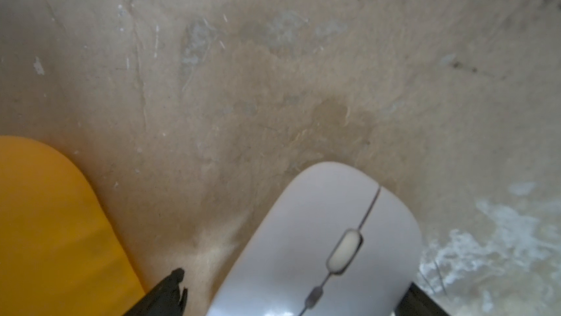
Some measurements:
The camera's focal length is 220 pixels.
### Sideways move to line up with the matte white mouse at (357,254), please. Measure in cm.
right 2.5

